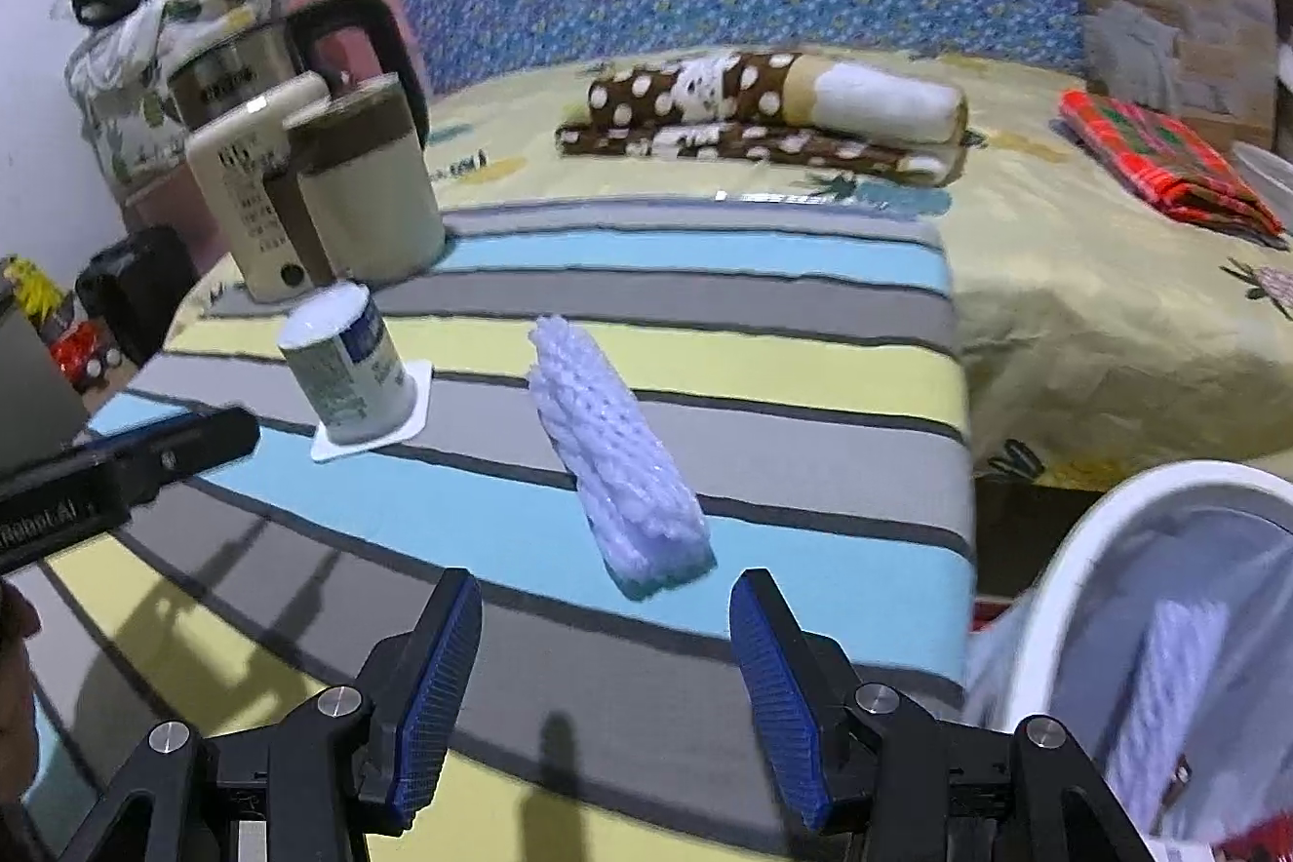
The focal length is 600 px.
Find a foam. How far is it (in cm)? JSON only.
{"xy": [614, 453], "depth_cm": 18.8}
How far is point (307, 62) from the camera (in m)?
0.353
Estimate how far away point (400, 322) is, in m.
0.348
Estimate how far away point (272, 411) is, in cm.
30.8
